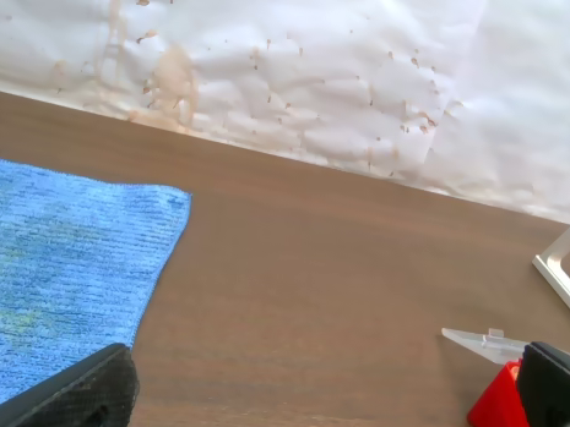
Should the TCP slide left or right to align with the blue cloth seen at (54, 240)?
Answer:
Left
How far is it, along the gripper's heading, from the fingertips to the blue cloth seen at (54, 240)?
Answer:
20 centimetres
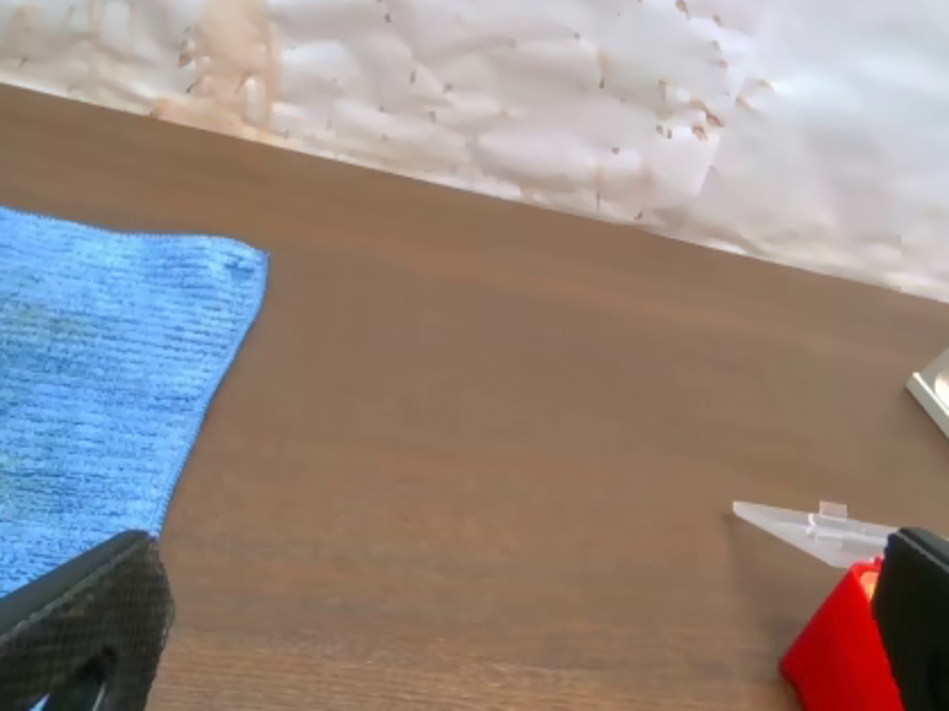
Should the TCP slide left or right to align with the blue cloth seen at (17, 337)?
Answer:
Left
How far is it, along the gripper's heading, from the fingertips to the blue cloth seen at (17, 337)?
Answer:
20 centimetres
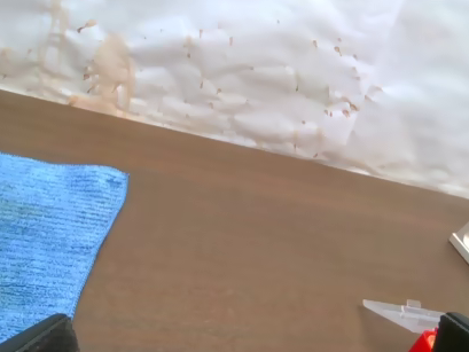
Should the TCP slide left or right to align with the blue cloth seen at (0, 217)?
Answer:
Left
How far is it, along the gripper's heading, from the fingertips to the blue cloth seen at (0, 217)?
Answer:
20 centimetres
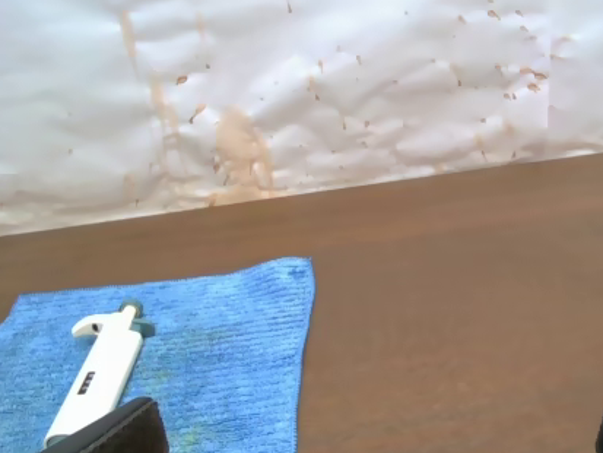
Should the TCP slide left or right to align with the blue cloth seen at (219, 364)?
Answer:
Left
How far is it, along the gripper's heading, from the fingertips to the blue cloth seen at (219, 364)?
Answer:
20 centimetres
